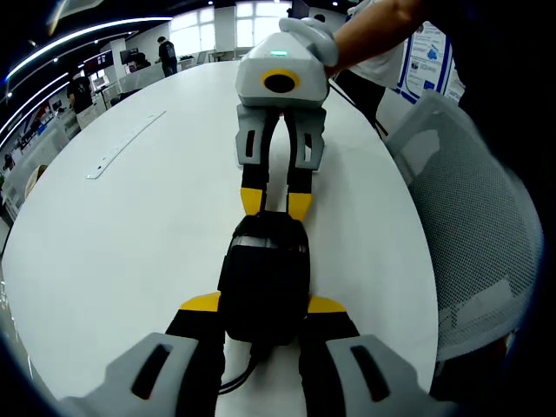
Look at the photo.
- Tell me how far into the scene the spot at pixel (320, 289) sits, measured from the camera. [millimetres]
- Approximately 154 mm
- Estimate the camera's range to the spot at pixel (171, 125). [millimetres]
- Approximately 352 mm
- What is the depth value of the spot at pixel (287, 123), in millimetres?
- Approximately 173 mm
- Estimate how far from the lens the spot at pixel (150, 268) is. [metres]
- Approximately 0.156 m
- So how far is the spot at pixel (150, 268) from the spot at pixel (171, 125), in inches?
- Approximately 13.5 in
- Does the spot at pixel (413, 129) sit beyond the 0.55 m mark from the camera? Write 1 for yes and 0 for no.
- 0
